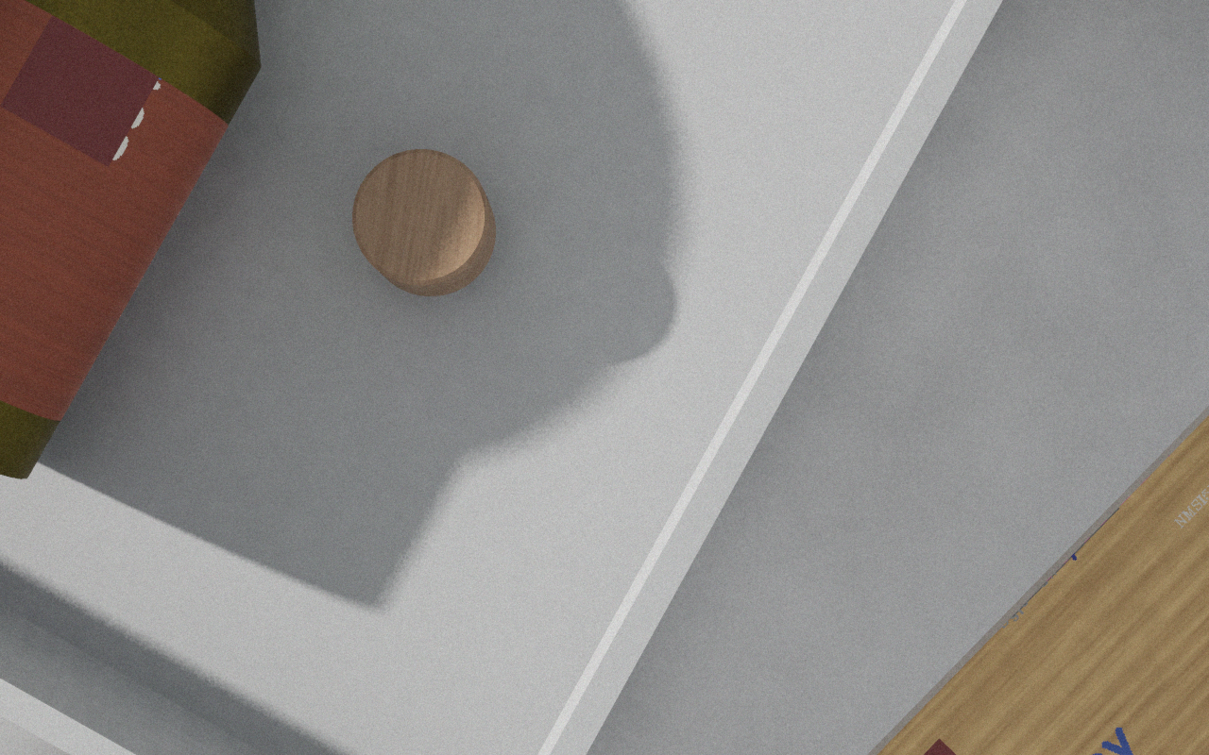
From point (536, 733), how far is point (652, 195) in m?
0.13

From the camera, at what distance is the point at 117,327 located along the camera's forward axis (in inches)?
20.55

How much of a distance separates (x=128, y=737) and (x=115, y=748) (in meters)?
0.01

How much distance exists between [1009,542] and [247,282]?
192 millimetres

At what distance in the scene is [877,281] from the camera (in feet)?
1.72

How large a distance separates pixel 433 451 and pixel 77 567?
0.09m

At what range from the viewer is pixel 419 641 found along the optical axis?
20.39 inches

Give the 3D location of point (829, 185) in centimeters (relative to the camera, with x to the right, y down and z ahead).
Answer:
(5.4, -4.6, 52.3)

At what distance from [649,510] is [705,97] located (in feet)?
0.33

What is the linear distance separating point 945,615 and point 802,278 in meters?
0.09

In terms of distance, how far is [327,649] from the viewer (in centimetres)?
51.8

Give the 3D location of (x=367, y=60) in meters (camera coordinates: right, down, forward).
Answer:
(-0.057, -0.076, 0.525)

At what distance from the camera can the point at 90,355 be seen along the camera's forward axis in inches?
19.09

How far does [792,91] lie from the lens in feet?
1.72

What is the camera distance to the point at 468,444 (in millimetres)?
520

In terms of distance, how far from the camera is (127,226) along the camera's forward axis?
47.3 cm

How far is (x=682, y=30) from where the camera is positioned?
0.53m

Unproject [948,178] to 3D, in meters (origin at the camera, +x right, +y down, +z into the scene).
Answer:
(0.083, -0.048, 0.526)
